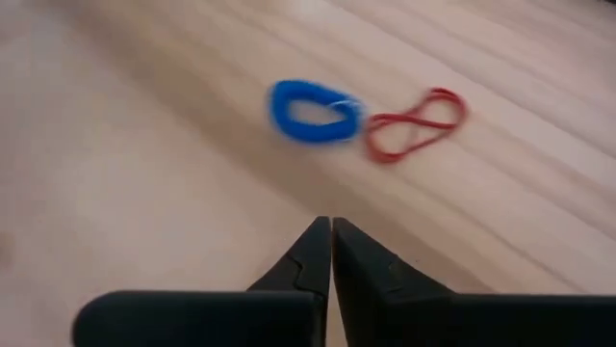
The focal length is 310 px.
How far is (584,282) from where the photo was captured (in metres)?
0.159

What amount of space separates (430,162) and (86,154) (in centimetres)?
20.8

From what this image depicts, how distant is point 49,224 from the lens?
0.562ft

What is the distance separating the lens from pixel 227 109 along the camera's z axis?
0.659ft

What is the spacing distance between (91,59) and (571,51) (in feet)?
1.116

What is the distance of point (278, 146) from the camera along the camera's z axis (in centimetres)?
19.0

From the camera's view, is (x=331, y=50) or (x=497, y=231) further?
(x=331, y=50)

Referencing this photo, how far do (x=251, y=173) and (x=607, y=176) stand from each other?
211 mm

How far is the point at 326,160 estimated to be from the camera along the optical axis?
186 mm

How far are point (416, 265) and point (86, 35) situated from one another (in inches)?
10.72

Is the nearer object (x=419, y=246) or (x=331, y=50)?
(x=419, y=246)

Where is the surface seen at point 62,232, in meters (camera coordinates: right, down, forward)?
(-0.134, 0.031, 0.169)

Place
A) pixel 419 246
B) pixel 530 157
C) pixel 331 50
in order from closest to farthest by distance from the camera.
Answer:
pixel 419 246, pixel 530 157, pixel 331 50

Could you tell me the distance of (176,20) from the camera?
231mm

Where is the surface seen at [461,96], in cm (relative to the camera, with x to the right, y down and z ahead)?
(10.3, -5.2, 20.4)

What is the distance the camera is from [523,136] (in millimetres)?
193

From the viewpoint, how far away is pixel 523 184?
18.1 centimetres

